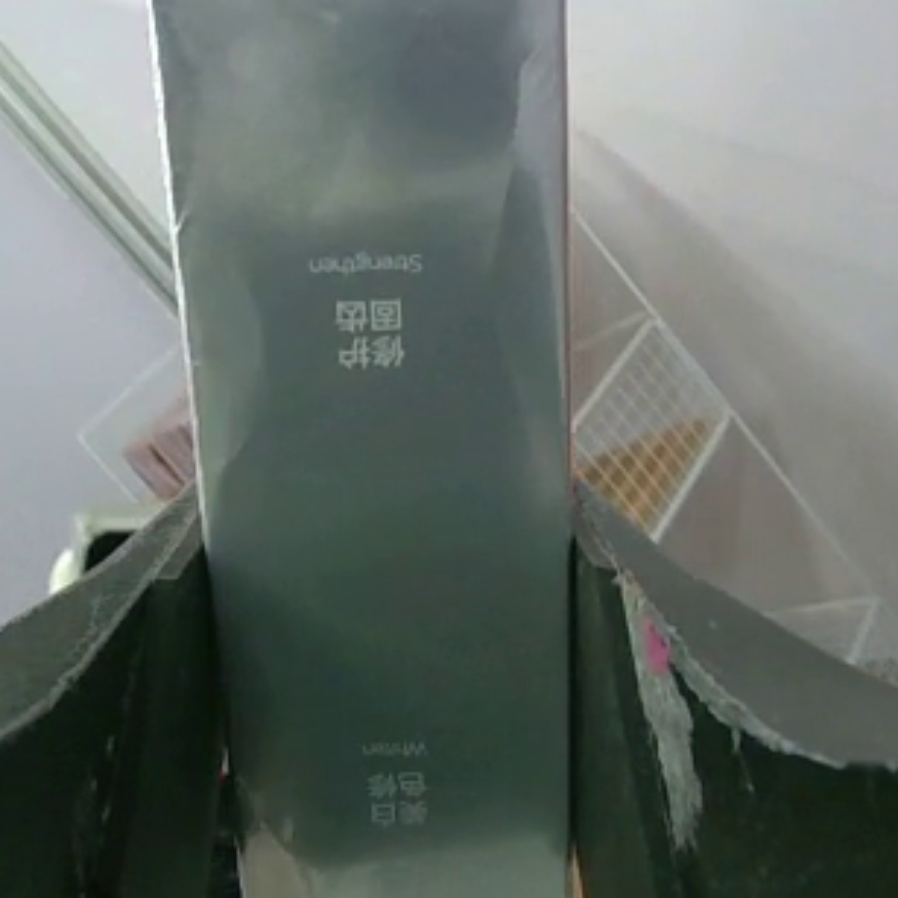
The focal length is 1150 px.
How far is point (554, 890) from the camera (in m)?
0.122
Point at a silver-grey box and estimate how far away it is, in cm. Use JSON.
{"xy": [358, 54], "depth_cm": 10.2}
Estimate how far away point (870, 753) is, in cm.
6.3
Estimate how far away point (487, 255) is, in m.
0.107
